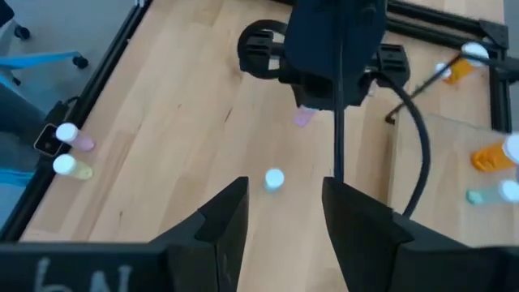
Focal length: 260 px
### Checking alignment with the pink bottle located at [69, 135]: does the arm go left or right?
Left.

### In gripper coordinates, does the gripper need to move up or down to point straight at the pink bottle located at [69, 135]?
Down.

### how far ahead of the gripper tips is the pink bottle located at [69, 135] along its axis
10.2 inches.

